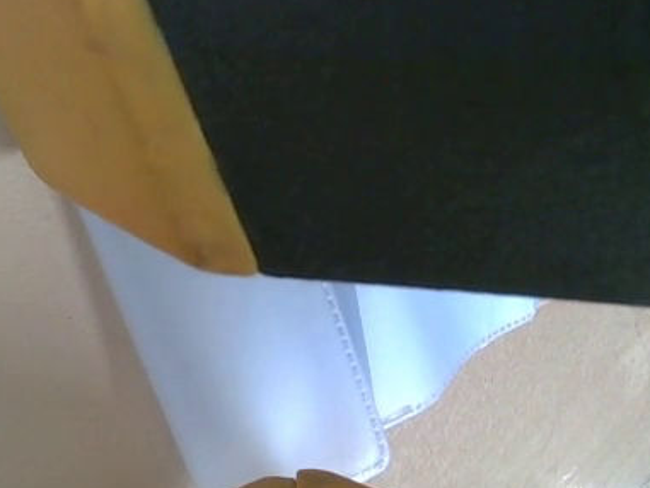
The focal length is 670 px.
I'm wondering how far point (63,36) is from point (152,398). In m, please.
It's about 0.066 m.
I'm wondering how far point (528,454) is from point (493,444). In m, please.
It's about 0.015 m.
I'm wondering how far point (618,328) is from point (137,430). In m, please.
It's about 0.141 m.
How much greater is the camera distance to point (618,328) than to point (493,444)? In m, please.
Point (618,328) is 0.029 m farther back.
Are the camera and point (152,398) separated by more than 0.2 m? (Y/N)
N.
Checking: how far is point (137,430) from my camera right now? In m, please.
That's 0.102 m.
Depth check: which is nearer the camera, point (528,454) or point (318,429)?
Point (318,429) is closer to the camera.
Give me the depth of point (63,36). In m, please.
Close to 0.051 m.
